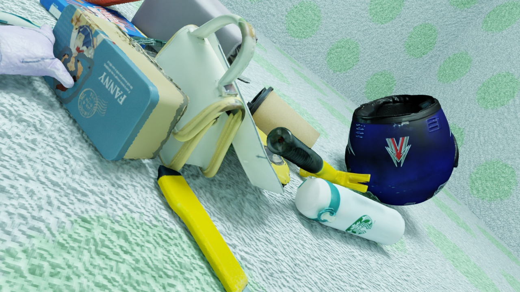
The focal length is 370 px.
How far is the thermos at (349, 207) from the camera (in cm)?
59.7
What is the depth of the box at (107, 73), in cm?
38.1
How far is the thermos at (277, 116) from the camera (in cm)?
68.3
